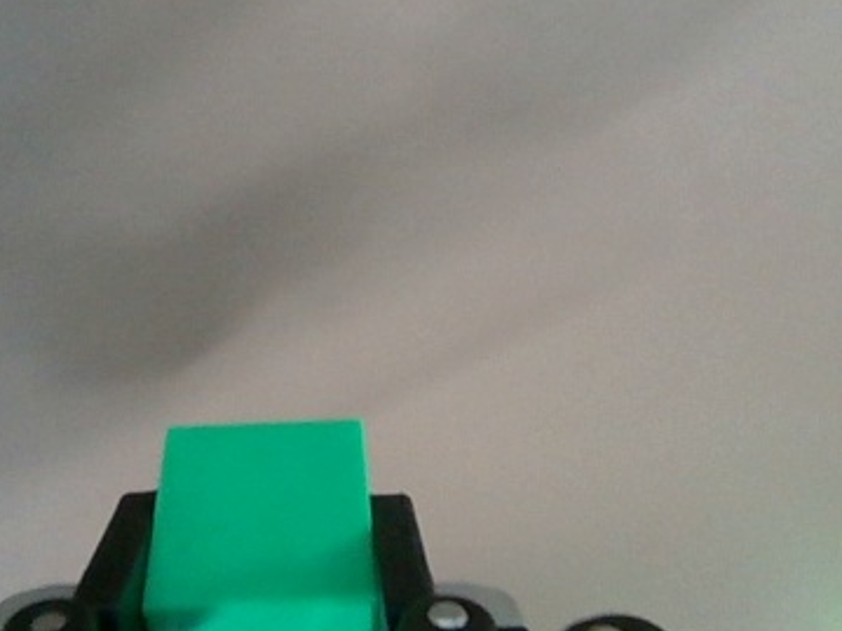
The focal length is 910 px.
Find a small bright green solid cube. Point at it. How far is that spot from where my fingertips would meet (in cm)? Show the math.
Where the fingertips would meet: at (267, 538), depth: about 16.4 cm
Small bright green solid cube: at (266, 573), depth: about 13.6 cm
Forward = object depth - fingertip depth = 13.6 - 16.4 = -2.8 cm
Right of the fingertips: about 0.2 cm
Down from the fingertips: about -0.5 cm
Total distance = sqrt(forward^2 + right^2 + down^2) = sqrt((-2.8)^2 + 0.2^2 + (-0.5)^2) = 2.9 cm
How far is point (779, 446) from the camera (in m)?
0.33
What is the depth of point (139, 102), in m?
0.23
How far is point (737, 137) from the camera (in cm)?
24.8
